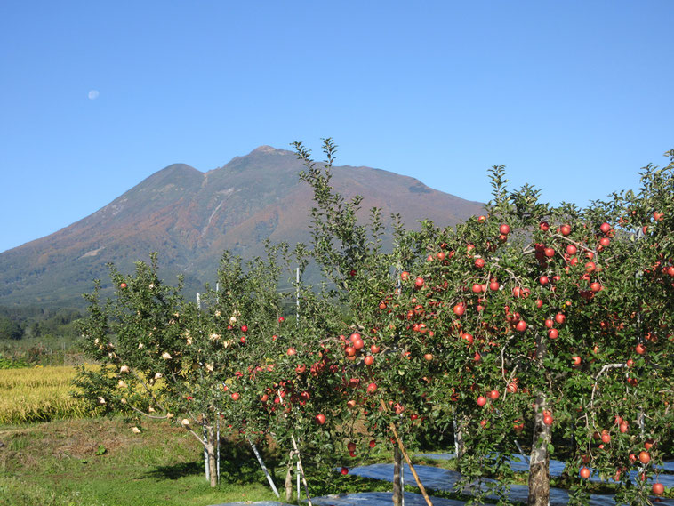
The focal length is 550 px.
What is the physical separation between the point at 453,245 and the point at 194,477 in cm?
1076

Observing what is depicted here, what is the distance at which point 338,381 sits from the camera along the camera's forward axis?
6000mm

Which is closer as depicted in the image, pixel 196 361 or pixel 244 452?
pixel 196 361

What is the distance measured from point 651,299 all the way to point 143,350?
31.2 ft

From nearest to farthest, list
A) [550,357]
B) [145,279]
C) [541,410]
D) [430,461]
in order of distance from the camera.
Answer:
[550,357] < [541,410] < [145,279] < [430,461]

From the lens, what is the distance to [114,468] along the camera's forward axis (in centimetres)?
1501

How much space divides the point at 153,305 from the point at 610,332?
29.9ft

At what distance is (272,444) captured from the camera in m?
17.8

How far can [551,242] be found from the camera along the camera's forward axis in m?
5.77

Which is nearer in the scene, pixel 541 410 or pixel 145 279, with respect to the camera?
pixel 541 410

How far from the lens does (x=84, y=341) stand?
11.8 m

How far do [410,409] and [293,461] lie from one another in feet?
4.68

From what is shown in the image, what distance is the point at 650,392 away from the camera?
502cm

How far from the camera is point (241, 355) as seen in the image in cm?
849

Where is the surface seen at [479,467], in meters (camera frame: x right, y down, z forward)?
(1.49, 2.24, 5.78)

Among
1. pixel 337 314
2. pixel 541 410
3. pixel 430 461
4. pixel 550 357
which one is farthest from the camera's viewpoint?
pixel 430 461

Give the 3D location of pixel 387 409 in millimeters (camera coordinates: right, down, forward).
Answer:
(542, 1688, 5969)

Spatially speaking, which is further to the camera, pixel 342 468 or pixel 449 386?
pixel 342 468

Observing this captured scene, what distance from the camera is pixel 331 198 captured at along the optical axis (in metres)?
8.34

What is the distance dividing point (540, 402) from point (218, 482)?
909cm

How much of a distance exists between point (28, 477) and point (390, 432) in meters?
11.3

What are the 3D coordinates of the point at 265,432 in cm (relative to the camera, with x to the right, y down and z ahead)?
(-87, 219, 674)

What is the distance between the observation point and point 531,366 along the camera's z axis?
17.9 feet
